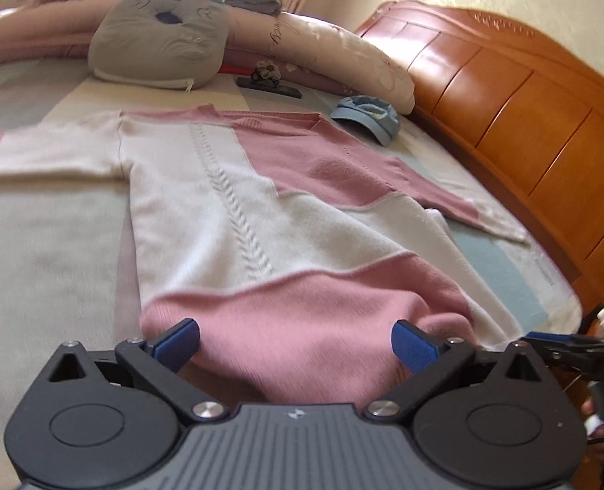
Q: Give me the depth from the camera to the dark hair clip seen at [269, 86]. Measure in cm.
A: 64.9 centimeters
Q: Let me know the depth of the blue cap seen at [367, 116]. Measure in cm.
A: 63.2 centimeters
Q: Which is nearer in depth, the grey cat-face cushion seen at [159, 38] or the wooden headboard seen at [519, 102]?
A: the grey cat-face cushion
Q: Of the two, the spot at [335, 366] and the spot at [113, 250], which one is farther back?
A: the spot at [113, 250]
